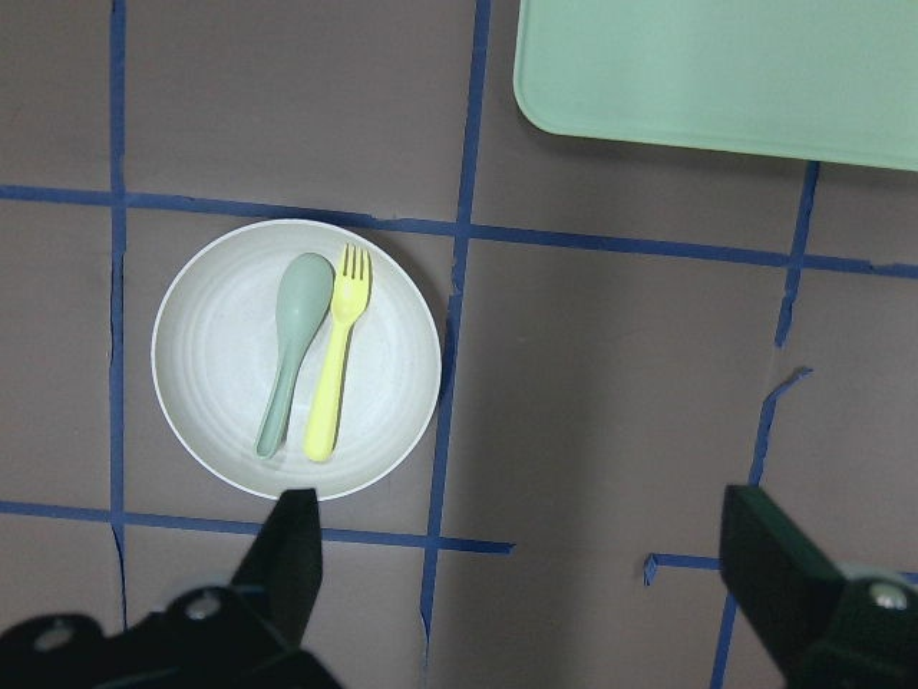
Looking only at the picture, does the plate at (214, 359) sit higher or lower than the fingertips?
higher

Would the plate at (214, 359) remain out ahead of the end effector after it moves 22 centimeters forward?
yes

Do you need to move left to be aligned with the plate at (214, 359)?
yes

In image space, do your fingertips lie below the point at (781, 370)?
yes

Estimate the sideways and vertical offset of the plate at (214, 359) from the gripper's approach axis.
20.5 centimeters left, 4.2 centimeters down

